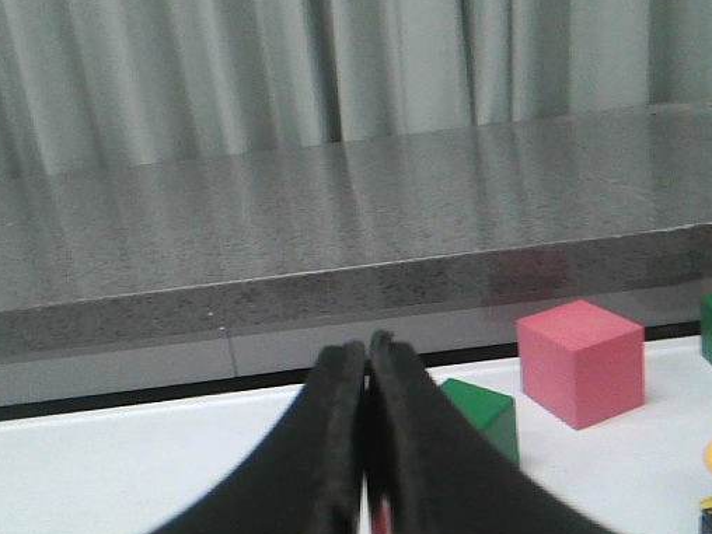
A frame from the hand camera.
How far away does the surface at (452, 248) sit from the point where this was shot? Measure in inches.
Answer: about 21.7 inches
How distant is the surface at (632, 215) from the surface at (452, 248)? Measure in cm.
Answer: about 16.2 centimeters
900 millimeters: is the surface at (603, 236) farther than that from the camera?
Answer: no
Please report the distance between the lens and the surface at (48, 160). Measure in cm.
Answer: about 117.4 centimeters
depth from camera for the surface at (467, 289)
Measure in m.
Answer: about 0.548 meters
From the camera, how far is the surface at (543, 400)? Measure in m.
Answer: about 0.497 meters
